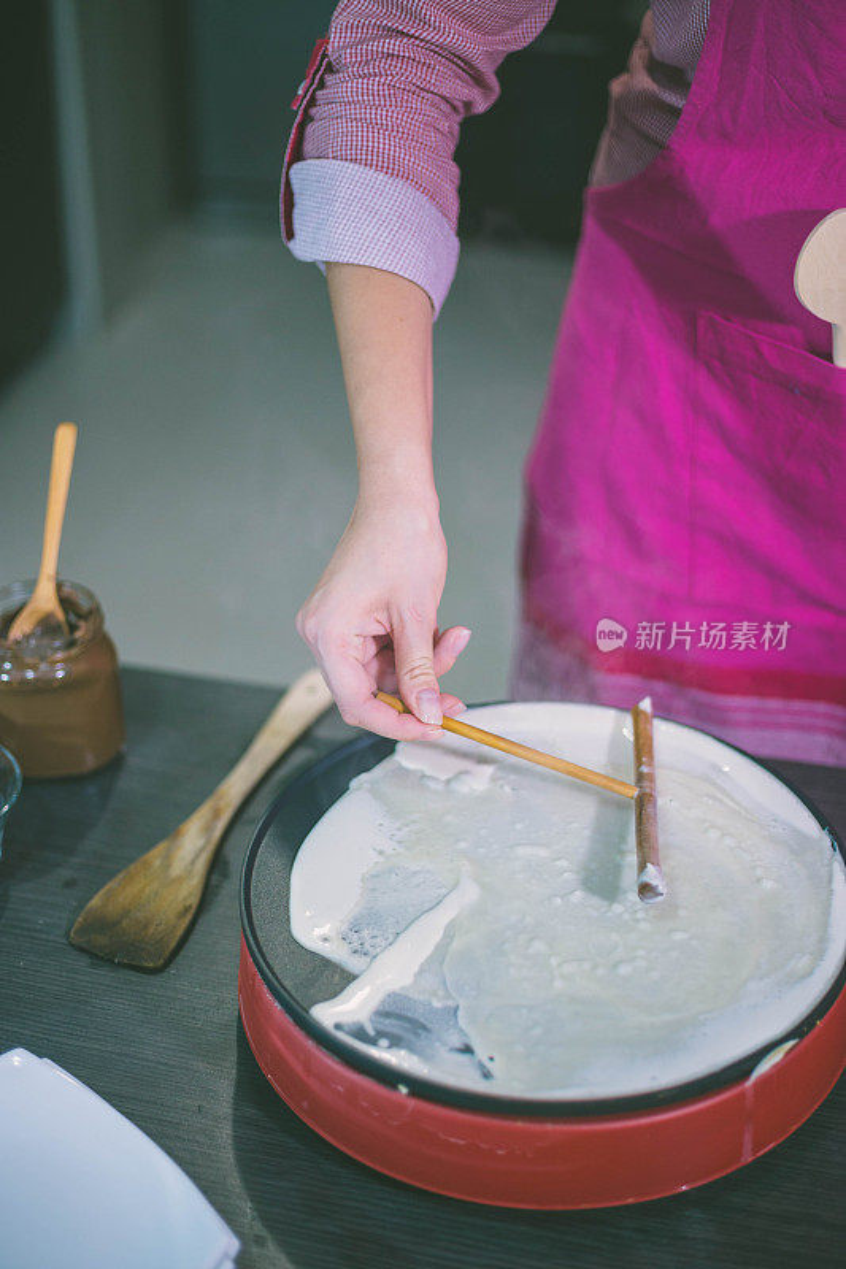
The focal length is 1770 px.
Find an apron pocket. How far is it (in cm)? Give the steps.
Position in the image: (767, 475)
Edges: (751, 332), (776, 617)
Size in pixels = sqrt((776 - 751)^2 + (617 - 332)^2) = 286 px
True size ≈ 18.6 cm
Depth = focal length * true size / size in pixels = 1770 * 18.6 / 286 = 115.1 cm
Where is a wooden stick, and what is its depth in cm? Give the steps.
Position in the image: (522, 752)
Edges: (376, 695), (634, 793)
Size in pixels = sqrt((634 - 376)^2 + (793 - 695)^2) = 276 px
True size ≈ 15.3 cm
Depth = focal length * true size / size in pixels = 1770 * 15.3 / 276 = 98.1 cm
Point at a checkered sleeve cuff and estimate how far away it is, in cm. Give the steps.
Position in the image: (372, 224)
Edges: (291, 184), (454, 265)
Size in pixels = sqrt((454 - 291)^2 + (265 - 184)^2) = 182 px
True size ≈ 11.1 cm
Depth = focal length * true size / size in pixels = 1770 * 11.1 / 182 = 108.0 cm
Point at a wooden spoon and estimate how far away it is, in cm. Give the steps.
Position in the image: (188, 851)
Edges: (105, 958), (321, 676)
Size in pixels = sqrt((321 - 105)^2 + (958 - 676)^2) = 355 px
True size ≈ 20.2 cm
Depth = focal length * true size / size in pixels = 1770 * 20.2 / 355 = 100.7 cm
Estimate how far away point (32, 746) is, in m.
1.085
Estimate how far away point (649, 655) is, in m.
1.257
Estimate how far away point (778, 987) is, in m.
0.868
